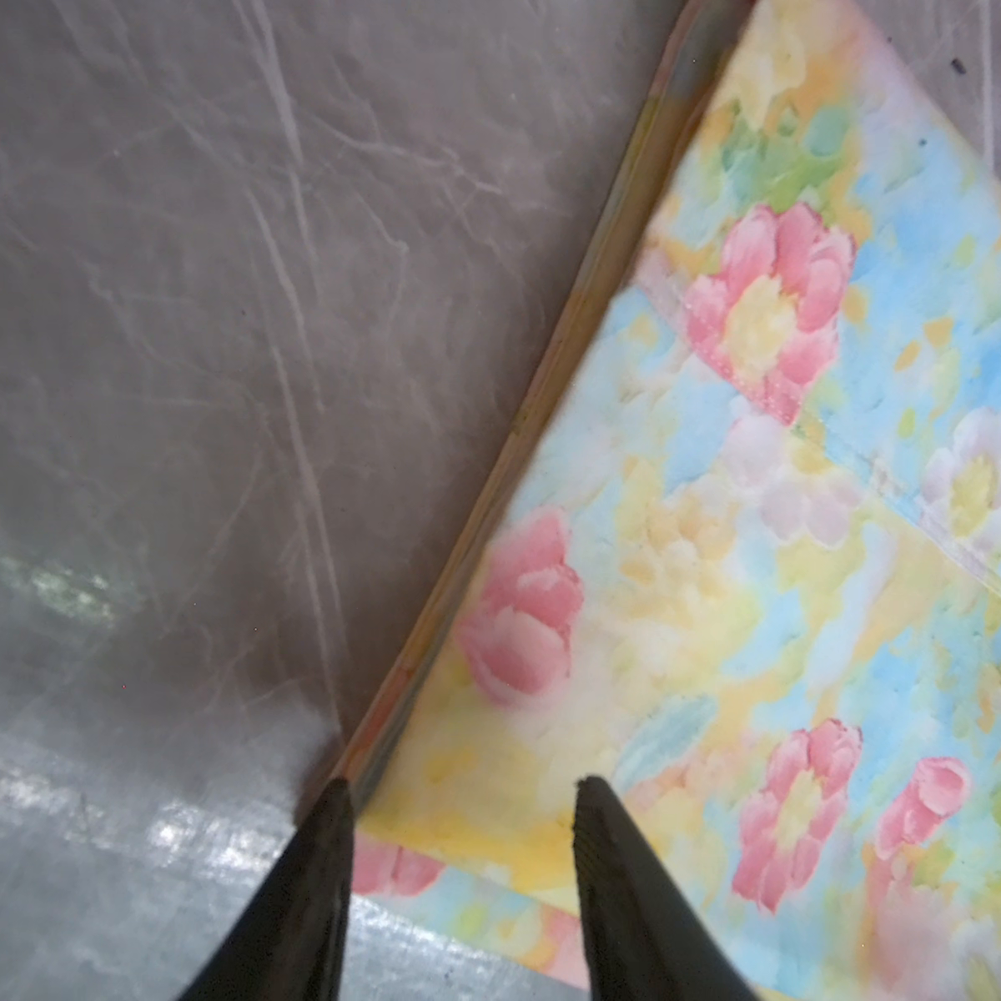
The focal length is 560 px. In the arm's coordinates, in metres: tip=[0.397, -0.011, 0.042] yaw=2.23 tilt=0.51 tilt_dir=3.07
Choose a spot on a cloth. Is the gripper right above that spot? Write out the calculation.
Cloth: at (880, 578)
Where the gripper would land: (443, 778)
Gap right in the picture: about 0.120 m
Gap up in the picture: about 0.025 m
Picture right, in the arm's axes = (cos(yaw), sin(yaw)) = (cos(2.23), sin(2.23)) = (-0.612, 0.790)
Picture up, in the arm's axes = (-sin(yaw), cos(yaw)) = (-0.790, -0.612)
Move = gap right * picture right + gap up * picture up = 0.120 * (-0.612, 0.790) + 0.025 * (-0.790, -0.612) = (-0.093, 0.079) m
New position = tip + move = (0.397, -0.011) + (-0.093, 0.079) = (0.304, 0.068) m
Distance to move = sqrt((-0.093)^2 + 0.079^2) = 0.122 m
Lined up (within 0.02 m)? 0.122 >= 0.02, so no
